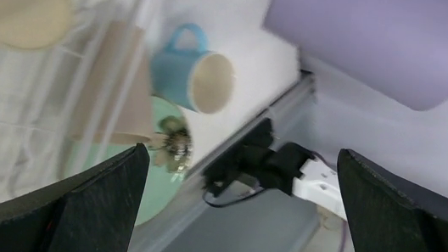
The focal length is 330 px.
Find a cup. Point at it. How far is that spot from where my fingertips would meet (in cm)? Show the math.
Where the fingertips would meet: at (241, 153), depth ≈ 14.9 cm
Cup: at (191, 77), depth ≈ 39.7 cm
Forward = object depth - fingertip depth = 39.7 - 14.9 = 24.8 cm
Right of the fingertips ≈ -7.0 cm
Down from the fingertips ≈ -6.1 cm
Distance = √(forward² + right² + down²) = √(24.8² + (-7.0)² + (-6.1)²) = 26.5 cm
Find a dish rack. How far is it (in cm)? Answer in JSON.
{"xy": [32, 86], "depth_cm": 35.6}
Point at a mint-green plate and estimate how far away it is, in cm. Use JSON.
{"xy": [163, 184], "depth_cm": 52.1}
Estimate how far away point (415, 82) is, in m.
0.209
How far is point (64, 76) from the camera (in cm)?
37.9
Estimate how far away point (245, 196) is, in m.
0.718
